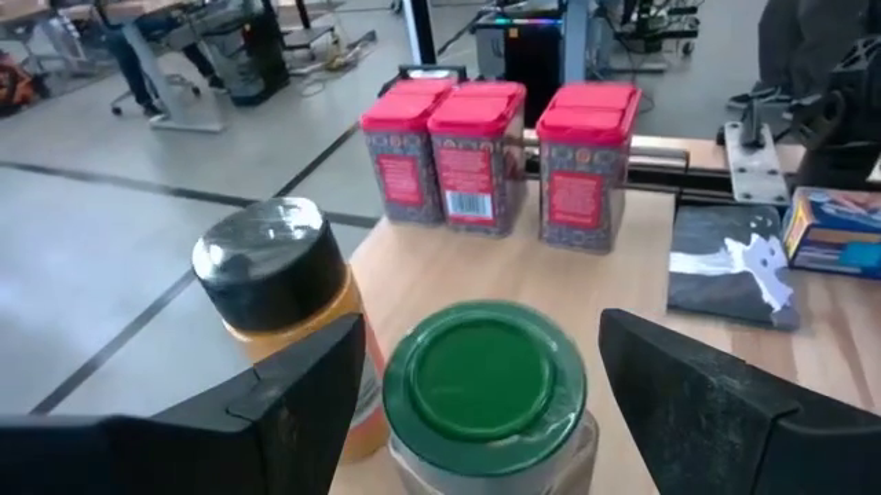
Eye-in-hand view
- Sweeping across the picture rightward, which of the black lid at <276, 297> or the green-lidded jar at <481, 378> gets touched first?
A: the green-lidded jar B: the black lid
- B: the black lid
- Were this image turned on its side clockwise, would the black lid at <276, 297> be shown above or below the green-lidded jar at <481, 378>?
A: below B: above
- B: above
